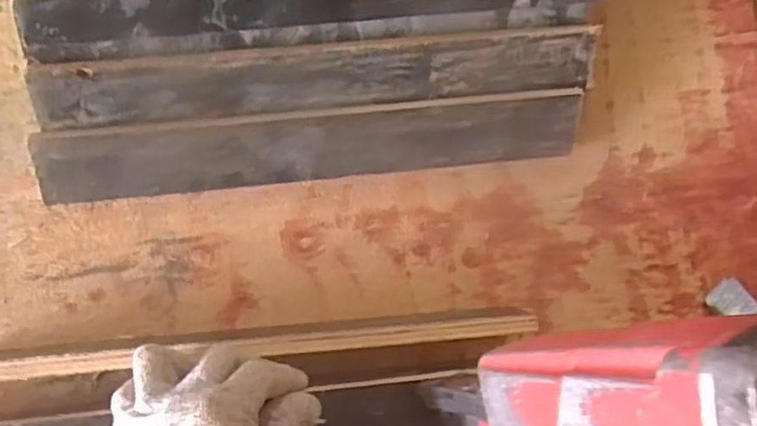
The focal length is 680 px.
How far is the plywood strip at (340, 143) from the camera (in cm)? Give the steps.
Opposite edges: (36, 170), (576, 129)
Physical size: about 36.7 cm
Apparent size = sqrt((576 - 36)^2 + (170 - 129)^2) = 542 px
Depth = focal length * physical size / apparent size = 680 * 36.7 / 542 = 46.0 cm
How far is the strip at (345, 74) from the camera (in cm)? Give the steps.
Opposite edges: (30, 99), (592, 56)
Physical size: about 36.8 cm
Apparent size = sqrt((592 - 30)^2 + (99 - 56)^2) = 564 px
Depth = focal length * physical size / apparent size = 680 * 36.8 / 564 = 44.4 cm
